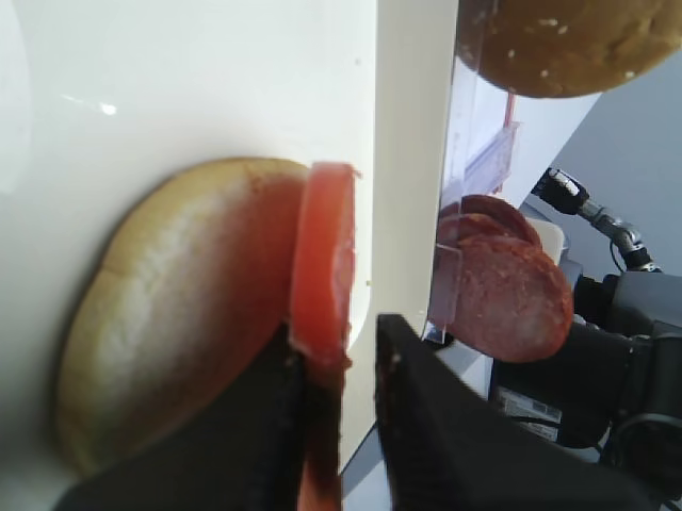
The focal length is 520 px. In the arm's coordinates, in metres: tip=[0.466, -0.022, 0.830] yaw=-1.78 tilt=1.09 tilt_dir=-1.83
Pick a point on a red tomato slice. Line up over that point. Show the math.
Red tomato slice: pixel (323, 258)
Going straight down, the gripper lands at: (263, 324)
Offset right in the image ≈ -0.015 m, after correcting for the viewing angle (in raw pixels, the point is right of the landing spot)
Offset up in the image ≈ 0.031 m
Image right, in the arm's axes = (cos(yaw), sin(yaw)) = (cos(-1.78), sin(-1.78)) = (-0.208, -0.978)
Image up, in the arm's axes = (-sin(yaw), cos(yaw)) = (0.978, -0.208)
Move = offset right · image right + offset up · image up = -0.015 · (-0.208, -0.978) + 0.031 · (0.978, -0.208) = (0.033, 0.008) m
Goal = tip + move = (0.466, -0.022) + (0.033, 0.008) = (0.499, -0.014) m
Distance to move = √(0.033² + 0.008²) = 0.034 m
Lined up before the move (within 0.02 m)? 0.034 ≥ 0.02, so no
